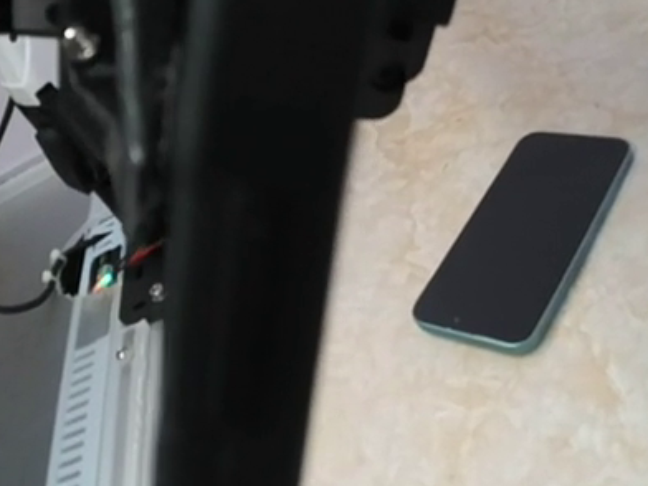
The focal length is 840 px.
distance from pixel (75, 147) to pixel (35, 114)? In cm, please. Close to 3.3 centimetres.
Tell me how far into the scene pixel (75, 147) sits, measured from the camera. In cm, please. Close to 51.7 centimetres.
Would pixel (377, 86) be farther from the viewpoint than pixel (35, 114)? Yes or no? no
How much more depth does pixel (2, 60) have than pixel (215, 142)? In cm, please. Pixel (2, 60) sits 43.1 centimetres further back.
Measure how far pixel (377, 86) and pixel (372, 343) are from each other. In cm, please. roughly 28.7 centimetres
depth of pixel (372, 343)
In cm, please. Looks like 44.8 centimetres.
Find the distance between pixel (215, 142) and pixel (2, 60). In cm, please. Somewhere around 48.1 centimetres.
